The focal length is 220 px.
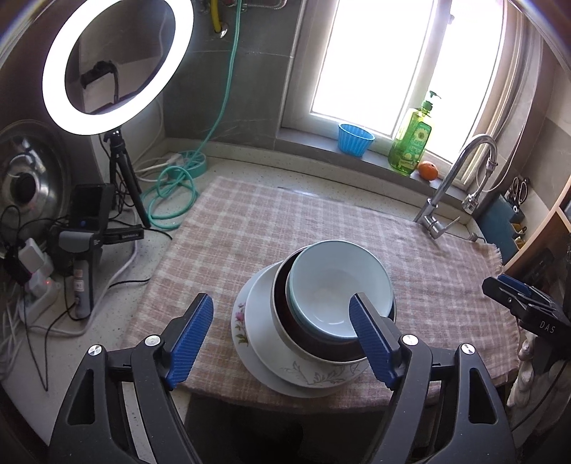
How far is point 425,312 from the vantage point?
337 mm

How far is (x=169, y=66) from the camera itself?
256 millimetres

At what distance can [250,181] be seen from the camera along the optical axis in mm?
551

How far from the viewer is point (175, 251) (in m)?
0.34

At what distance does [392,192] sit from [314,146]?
0.929 feet

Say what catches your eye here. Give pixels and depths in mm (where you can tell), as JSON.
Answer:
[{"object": "pale blue bowl", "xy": [339, 286], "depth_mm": 229}, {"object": "pink checked cloth", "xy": [250, 228], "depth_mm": 398}, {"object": "plain white plate", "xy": [261, 321], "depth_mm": 246}, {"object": "flowered plate", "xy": [240, 321]}, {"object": "steel pot lid", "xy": [29, 178]}, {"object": "coiled teal hose", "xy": [171, 193], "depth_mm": 477}]

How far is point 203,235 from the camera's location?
14.61 inches

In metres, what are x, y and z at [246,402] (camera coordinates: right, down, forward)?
(-0.044, 0.208, 0.217)

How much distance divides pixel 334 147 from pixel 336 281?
0.49 m

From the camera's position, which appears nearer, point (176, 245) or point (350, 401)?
point (350, 401)

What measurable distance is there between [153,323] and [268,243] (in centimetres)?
23.2

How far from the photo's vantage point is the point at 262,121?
534mm

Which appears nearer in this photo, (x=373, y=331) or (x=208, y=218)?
(x=373, y=331)

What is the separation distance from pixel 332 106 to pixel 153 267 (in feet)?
2.20

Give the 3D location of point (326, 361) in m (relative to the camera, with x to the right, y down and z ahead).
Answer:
(0.040, 0.111, 0.172)

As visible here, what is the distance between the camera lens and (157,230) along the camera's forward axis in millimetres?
393

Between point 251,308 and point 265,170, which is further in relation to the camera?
point 265,170

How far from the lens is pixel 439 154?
0.67 m
